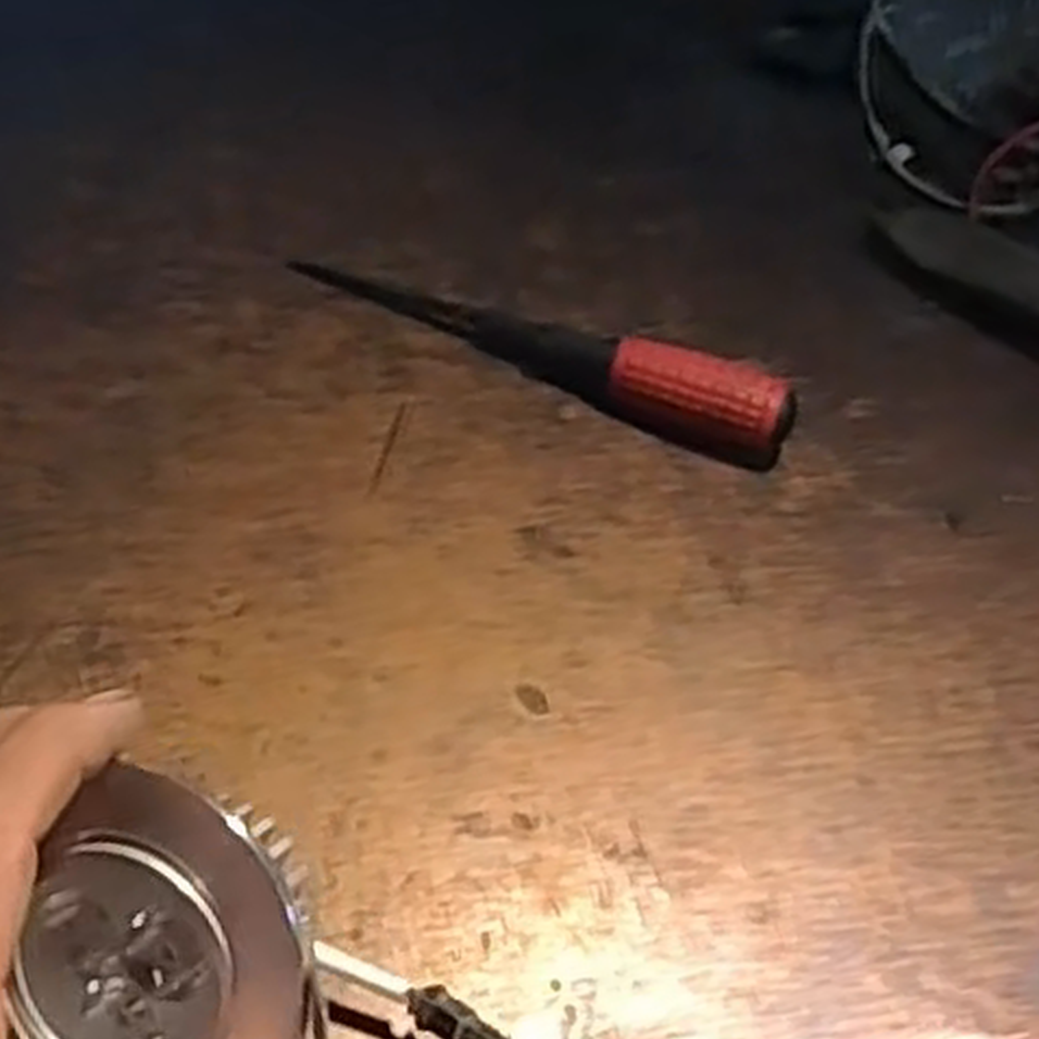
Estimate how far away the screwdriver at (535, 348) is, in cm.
44.9
